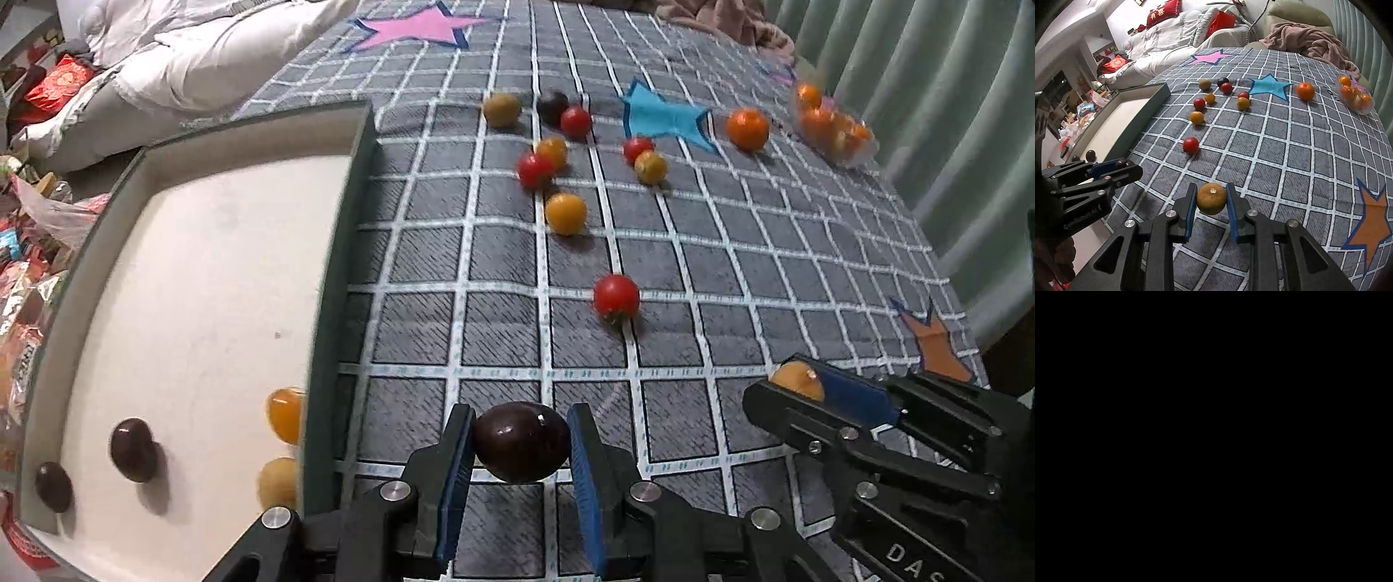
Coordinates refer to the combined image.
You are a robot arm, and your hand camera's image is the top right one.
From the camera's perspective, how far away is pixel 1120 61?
172.3cm

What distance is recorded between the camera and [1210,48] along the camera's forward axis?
0.551m

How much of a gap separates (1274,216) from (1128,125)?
0.844 ft

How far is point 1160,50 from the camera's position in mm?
1479

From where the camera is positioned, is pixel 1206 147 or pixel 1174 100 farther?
pixel 1174 100

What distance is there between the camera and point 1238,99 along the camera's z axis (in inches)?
8.43

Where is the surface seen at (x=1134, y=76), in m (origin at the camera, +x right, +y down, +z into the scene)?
(-1.020, -1.025, 1.433)

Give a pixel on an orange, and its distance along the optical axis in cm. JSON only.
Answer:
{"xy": [1305, 90], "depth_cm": 19.4}

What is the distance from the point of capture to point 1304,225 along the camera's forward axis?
0.105 m

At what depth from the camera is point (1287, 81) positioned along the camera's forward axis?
26.1 cm

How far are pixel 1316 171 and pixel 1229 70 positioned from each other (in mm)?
337

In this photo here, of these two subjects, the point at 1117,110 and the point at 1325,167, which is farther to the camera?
the point at 1117,110

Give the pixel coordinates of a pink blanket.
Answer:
(1310,42)

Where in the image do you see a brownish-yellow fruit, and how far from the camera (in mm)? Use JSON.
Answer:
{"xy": [1211, 198], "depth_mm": 100}

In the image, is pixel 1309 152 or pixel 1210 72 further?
pixel 1210 72

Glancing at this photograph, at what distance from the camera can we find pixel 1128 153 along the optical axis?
0.716 feet

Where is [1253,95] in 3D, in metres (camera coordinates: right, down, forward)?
(0.085, -0.113, 0.244)

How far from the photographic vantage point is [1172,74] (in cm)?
40.7

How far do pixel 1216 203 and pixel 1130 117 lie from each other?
0.973ft

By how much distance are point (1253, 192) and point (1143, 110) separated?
240mm
